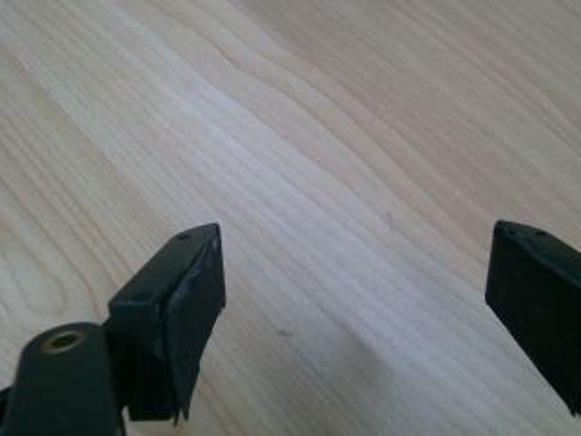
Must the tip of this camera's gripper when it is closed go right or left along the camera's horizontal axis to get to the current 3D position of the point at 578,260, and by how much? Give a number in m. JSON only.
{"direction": "right", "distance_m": 0.036}

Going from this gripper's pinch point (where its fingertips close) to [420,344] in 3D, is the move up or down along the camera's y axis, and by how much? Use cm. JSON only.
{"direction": "down", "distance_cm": 3.6}

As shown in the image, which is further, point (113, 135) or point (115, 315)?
point (113, 135)

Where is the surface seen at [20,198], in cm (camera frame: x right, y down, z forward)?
(-8.9, -0.6, 13.8)

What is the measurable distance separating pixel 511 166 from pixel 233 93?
134 millimetres

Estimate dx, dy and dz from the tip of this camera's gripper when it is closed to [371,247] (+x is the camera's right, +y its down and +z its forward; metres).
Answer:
(0.013, 0.003, 0.038)

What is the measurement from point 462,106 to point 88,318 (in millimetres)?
186

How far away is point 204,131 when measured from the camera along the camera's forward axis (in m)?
0.162

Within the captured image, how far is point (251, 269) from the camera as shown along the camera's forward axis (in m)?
0.139

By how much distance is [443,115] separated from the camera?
0.189 meters

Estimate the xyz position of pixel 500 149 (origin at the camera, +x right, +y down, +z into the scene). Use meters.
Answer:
(0.103, -0.034, 0.185)

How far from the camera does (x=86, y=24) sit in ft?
0.584

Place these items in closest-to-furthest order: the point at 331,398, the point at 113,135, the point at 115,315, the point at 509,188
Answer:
the point at 115,315 < the point at 331,398 < the point at 113,135 < the point at 509,188

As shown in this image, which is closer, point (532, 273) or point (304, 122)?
point (532, 273)

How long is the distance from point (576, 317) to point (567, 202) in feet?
0.466

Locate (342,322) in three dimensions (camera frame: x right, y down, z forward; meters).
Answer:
(0.018, 0.036, 0.135)

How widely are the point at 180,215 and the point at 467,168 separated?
0.127 metres

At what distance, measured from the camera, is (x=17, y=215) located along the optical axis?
0.135 metres

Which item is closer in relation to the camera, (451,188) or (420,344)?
(420,344)

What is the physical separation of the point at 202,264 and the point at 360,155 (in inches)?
4.16

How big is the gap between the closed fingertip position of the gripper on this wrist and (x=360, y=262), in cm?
3.7

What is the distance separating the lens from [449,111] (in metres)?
0.191

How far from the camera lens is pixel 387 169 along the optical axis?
16.8 centimetres

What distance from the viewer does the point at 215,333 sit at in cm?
12.7

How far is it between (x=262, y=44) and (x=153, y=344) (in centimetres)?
16.2

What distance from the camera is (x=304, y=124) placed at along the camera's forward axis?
17.2 cm

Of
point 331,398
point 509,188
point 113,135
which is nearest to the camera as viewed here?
point 331,398
